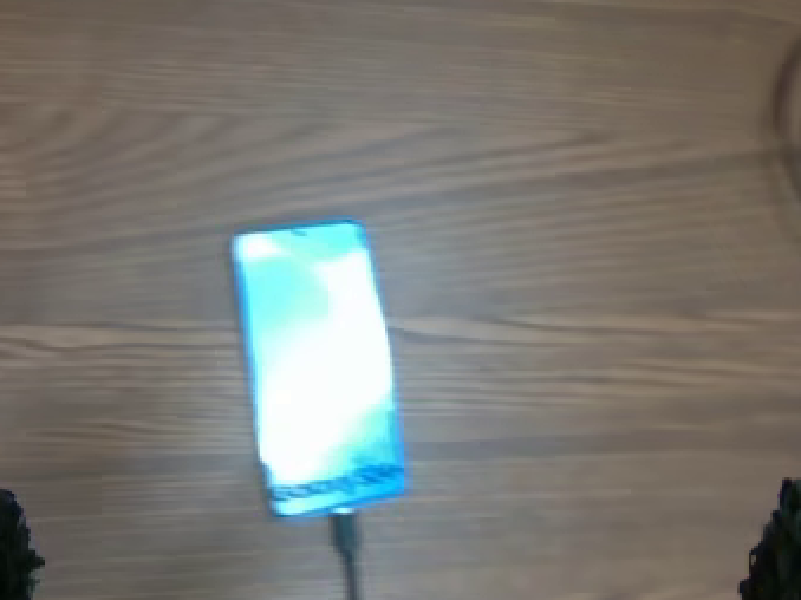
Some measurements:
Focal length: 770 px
**Question:** For the next grasp on the phone at (305, 282), shift left or shift right?
**Answer:** left

**Question:** Going 76 centimeters along the direction the fingers point: short of the phone at (305, 282) still? (yes/no)
**Answer:** no

